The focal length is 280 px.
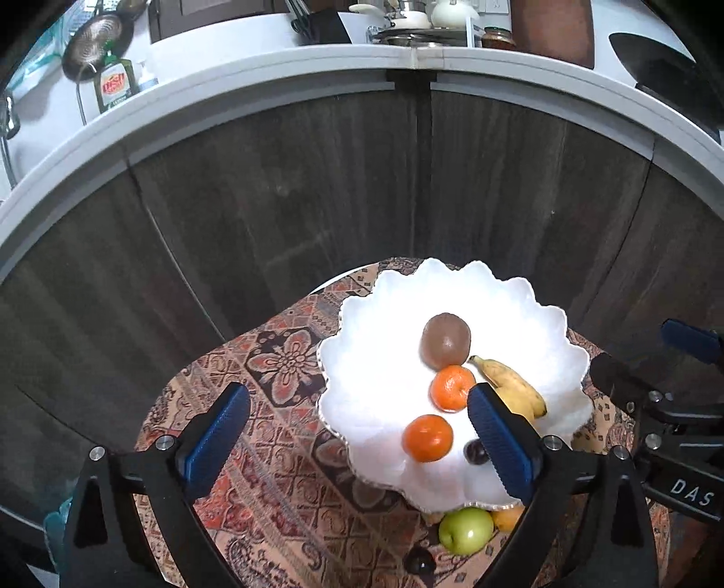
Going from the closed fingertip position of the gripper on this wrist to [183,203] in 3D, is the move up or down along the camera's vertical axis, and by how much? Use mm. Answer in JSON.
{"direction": "up", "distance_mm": 161}

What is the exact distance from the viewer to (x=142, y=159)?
0.209 metres

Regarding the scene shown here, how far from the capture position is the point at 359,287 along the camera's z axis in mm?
407

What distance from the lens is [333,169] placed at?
0.383 metres

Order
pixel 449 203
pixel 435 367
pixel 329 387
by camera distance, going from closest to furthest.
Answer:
pixel 329 387 < pixel 435 367 < pixel 449 203

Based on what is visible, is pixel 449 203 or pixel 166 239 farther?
pixel 449 203

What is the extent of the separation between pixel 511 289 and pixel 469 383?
13.8 centimetres

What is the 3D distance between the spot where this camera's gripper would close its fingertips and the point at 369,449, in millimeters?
128

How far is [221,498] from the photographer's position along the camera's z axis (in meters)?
0.217

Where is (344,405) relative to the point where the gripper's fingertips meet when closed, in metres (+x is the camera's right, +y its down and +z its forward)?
(-0.012, 0.056, 0.116)

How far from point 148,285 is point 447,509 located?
0.413m

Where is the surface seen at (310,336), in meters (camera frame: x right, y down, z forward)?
(-0.061, 0.038, 0.356)

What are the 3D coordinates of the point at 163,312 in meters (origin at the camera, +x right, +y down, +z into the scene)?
(-0.281, 0.008, 0.333)

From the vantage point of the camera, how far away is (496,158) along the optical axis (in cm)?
33.1

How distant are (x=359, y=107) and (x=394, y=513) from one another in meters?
0.509

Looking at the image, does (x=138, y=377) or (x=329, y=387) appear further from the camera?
(x=138, y=377)

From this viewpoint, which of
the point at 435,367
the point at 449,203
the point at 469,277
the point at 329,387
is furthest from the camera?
the point at 449,203

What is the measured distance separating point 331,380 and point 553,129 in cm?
39.6

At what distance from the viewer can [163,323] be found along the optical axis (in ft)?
1.121

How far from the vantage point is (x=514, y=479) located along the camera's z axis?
62 mm

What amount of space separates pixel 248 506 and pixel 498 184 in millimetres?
524

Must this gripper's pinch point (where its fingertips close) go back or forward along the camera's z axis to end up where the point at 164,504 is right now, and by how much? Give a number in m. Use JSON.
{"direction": "back", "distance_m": 0.089}

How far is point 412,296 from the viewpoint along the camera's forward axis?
0.336m

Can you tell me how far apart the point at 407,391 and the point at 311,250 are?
0.910 ft

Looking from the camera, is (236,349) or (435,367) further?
(236,349)

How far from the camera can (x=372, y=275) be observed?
42.1cm

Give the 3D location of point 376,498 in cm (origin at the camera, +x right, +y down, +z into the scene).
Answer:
(1.8, 18.3, 22.2)
